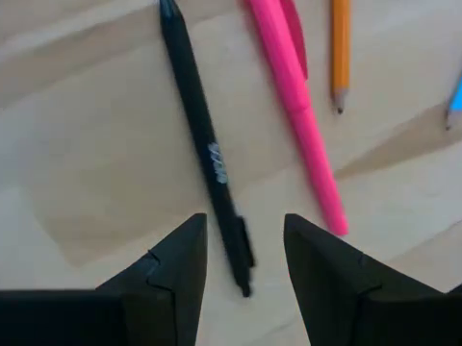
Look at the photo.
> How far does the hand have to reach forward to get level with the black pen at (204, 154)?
Approximately 3.7 cm
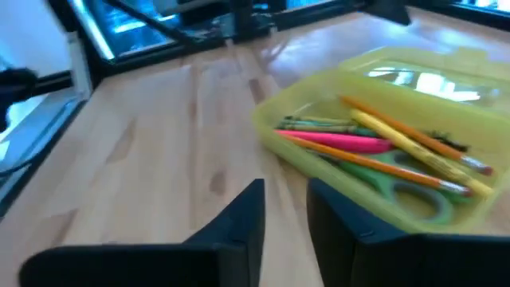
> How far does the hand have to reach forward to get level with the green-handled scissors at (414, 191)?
Approximately 9.2 cm
